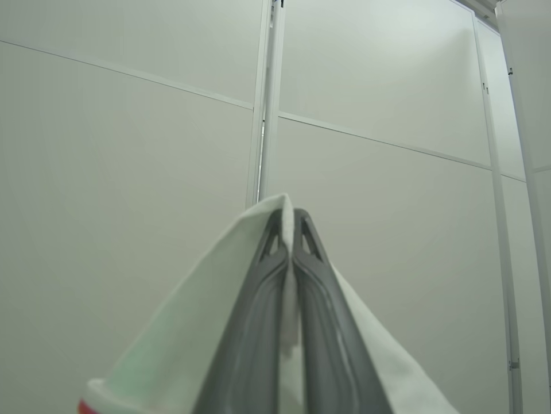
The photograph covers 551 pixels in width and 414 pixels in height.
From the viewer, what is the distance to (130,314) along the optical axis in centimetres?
49.7

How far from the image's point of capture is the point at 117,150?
49.2 centimetres

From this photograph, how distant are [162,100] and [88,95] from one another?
0.114 m

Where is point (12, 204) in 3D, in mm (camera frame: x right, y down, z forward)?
(-425, -4, 466)

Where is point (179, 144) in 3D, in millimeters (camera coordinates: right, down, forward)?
(-177, -115, 530)

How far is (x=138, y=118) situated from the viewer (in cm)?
49.7

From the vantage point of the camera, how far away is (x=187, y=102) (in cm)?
53.7

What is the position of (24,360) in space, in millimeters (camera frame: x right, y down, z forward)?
(-393, 240, 450)

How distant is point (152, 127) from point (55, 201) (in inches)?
7.83

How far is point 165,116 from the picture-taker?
517 millimetres

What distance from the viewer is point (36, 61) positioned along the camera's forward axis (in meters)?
0.468

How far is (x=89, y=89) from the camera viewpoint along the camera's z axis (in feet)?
1.561

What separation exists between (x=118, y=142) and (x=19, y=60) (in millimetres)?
210

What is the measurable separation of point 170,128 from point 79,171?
16.6cm

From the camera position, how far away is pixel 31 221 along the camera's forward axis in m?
0.473

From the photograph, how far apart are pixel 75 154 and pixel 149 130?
4.83 inches

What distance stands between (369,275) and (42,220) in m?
0.661

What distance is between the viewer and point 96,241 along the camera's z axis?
1.627 feet
